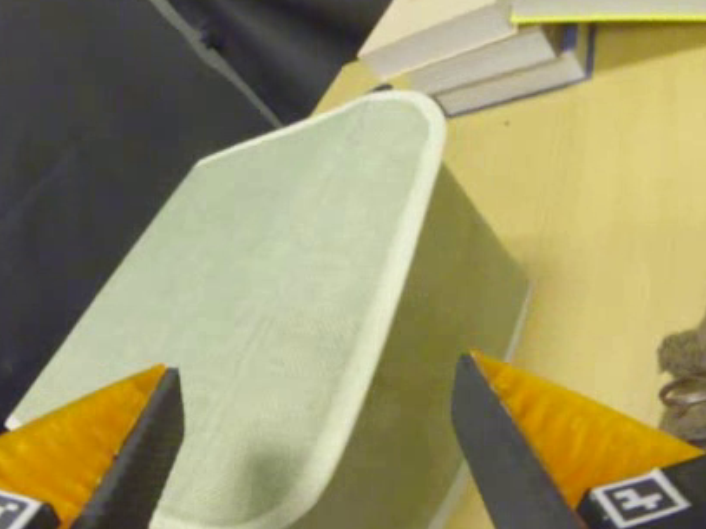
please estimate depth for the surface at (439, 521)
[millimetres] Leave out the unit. 288
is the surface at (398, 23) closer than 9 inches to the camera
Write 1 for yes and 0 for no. 0
